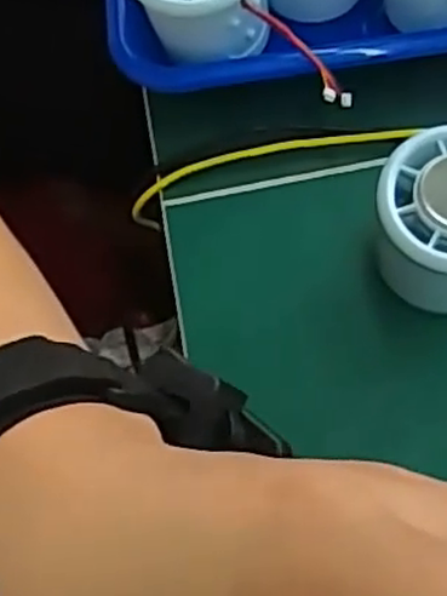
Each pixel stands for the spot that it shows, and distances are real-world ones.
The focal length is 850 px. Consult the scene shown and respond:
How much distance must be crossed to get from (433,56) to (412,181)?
0.078m

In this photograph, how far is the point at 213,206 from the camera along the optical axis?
0.370 m

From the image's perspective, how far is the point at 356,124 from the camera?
362 millimetres

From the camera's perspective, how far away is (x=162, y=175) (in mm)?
371

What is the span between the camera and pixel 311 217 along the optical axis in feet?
1.202

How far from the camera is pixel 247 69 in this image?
35.0cm

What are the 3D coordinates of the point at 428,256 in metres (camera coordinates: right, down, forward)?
(0.071, -0.015, 0.289)

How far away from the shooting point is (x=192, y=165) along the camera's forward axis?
0.367 m

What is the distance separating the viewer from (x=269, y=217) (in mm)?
370

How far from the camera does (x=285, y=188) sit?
1.201 feet

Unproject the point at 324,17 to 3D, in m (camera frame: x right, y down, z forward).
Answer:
(0.046, -0.129, 0.381)

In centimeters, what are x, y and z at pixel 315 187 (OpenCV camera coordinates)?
(4.0, -4.8, 36.4)

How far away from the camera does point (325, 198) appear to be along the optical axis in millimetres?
365

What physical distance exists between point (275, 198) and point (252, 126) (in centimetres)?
3.3
